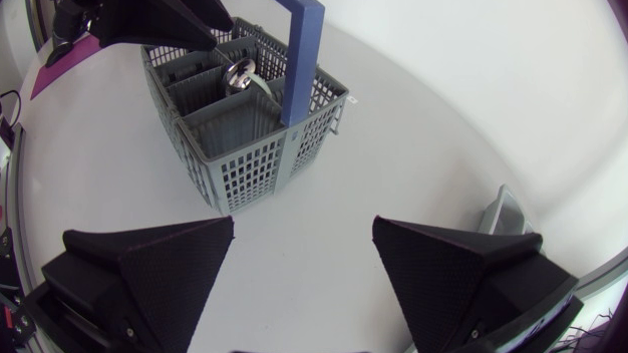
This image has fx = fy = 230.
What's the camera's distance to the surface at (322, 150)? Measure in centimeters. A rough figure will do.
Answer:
Approx. 32 cm
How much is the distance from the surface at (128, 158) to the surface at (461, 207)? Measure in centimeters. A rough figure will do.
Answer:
Approx. 52 cm
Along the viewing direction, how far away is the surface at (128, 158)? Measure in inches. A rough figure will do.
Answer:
Approx. 9 in
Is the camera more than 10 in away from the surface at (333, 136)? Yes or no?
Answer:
Yes
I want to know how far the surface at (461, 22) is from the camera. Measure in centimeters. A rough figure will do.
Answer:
Approx. 36 cm
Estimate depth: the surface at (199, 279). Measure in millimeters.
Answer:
Approx. 75 mm
